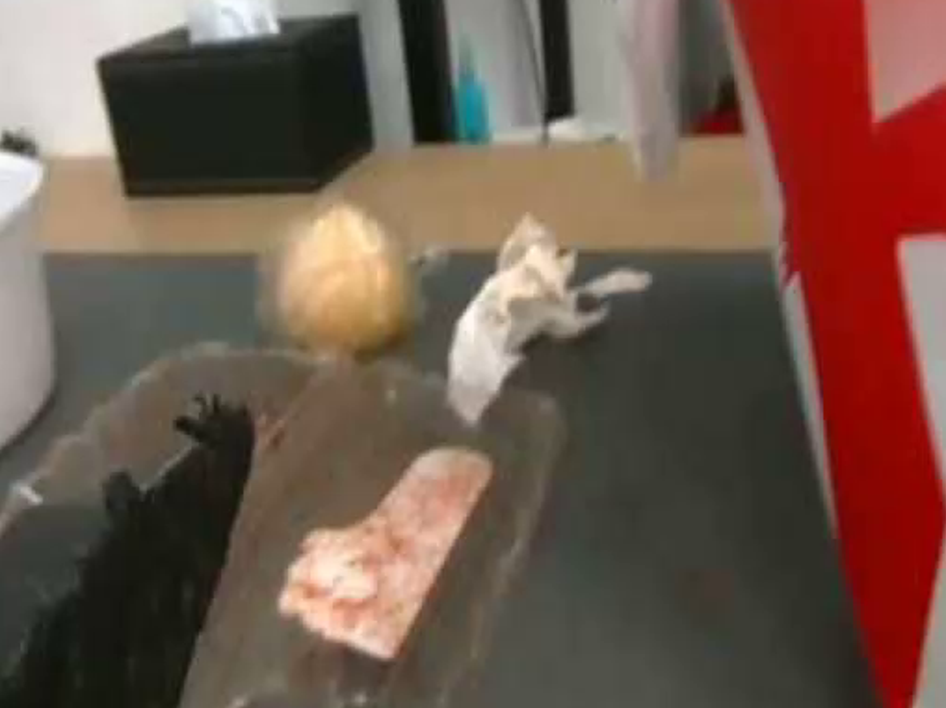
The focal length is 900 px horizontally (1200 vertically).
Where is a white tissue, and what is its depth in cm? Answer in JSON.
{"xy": [218, 13], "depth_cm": 82.9}
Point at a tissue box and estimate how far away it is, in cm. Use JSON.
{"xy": [231, 116], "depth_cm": 79.9}
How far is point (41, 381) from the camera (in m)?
0.504
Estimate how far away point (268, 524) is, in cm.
39.5
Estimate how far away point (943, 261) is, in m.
0.194
